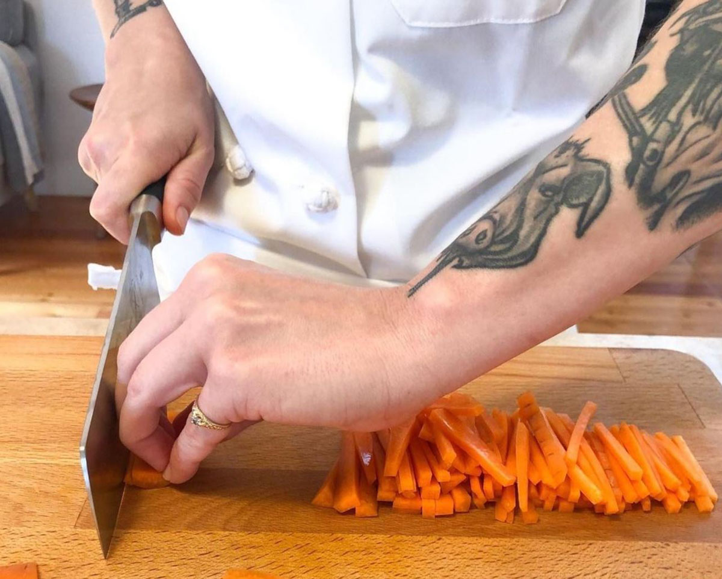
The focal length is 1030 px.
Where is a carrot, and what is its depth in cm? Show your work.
Pixel: (544, 436)
Edges: (523, 393), (563, 479)
Size in pixels = sqrt((563 - 523)^2 + (479 - 393)^2) = 95 px
Actual size: about 5.9 cm
Distance from the camera = focal length * actual size / size in pixels = 1030 * 5.9 / 95 = 64.0 cm
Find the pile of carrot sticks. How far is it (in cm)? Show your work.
Pixel: (512, 464)
Edges: (336, 464), (703, 470)
Size in pixels = sqrt((703 - 336)^2 + (470 - 464)^2) = 367 px
Actual size: about 22.3 cm
Distance from the camera = focal length * actual size / size in pixels = 1030 * 22.3 / 367 = 62.6 cm
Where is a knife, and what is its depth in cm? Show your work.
Pixel: (103, 393)
Edges: (103, 555), (149, 185)
Size in pixels = sqrt((149 - 103)^2 + (555 - 185)^2) = 373 px
Actual size: about 21.5 cm
Distance from the camera = focal length * actual size / size in pixels = 1030 * 21.5 / 373 = 59.4 cm
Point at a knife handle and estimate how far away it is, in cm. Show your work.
Pixel: (150, 201)
Edges: (133, 218), (165, 177)
Size in pixels = sqrt((165 - 133)^2 + (218 - 177)^2) = 52 px
Actual size: about 3.2 cm
Distance from the camera = focal length * actual size / size in pixels = 1030 * 3.2 / 52 = 63.4 cm
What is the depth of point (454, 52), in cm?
65.1
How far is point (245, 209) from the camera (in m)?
0.70
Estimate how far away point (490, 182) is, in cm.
69.0
